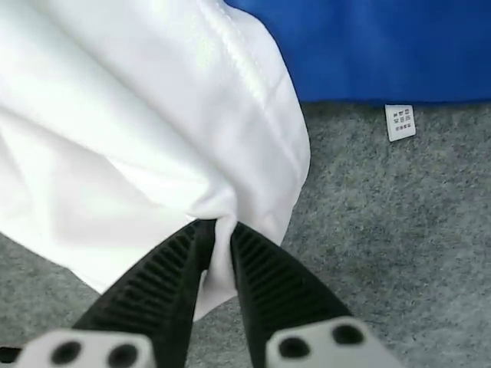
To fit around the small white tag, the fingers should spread 13 millimeters.
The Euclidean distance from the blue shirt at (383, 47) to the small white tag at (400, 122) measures 41 millimeters.
